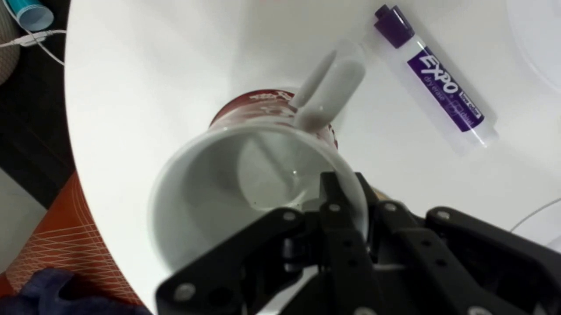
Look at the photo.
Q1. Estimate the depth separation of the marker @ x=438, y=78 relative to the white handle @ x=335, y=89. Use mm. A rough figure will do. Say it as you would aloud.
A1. Ninety-eight millimetres.

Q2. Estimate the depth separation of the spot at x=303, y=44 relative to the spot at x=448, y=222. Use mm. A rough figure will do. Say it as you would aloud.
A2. One hundred twenty-five millimetres.

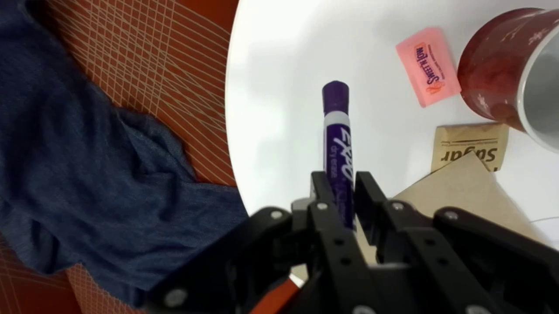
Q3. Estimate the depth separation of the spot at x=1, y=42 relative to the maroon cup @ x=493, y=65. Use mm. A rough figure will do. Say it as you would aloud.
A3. Two hundred eighty-nine millimetres.

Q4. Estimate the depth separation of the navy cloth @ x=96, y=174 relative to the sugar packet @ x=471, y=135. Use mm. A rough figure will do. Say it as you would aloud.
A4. Two hundred ninety-seven millimetres.

